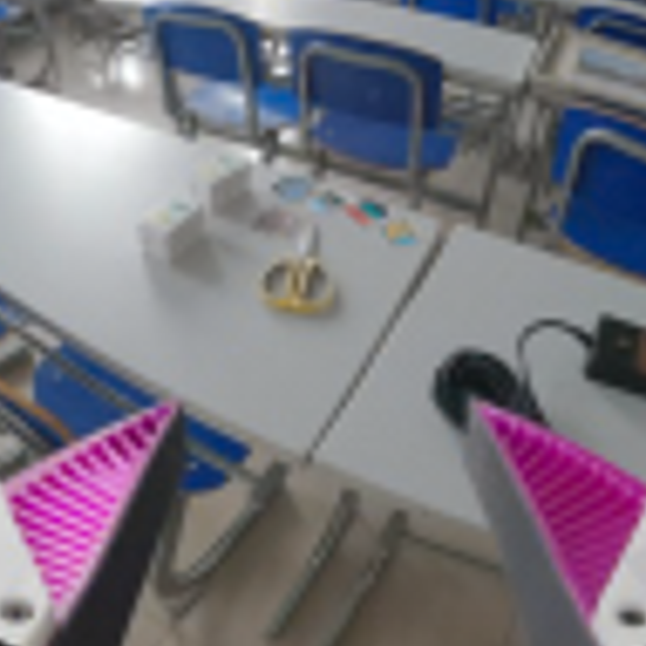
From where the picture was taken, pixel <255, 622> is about 1.078 m away.
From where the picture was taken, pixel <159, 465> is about 0.127 m away.
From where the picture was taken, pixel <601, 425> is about 0.531 m away.
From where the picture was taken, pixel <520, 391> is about 0.511 m away.
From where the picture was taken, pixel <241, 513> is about 1.187 m away.
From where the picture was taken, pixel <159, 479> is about 0.126 m away.
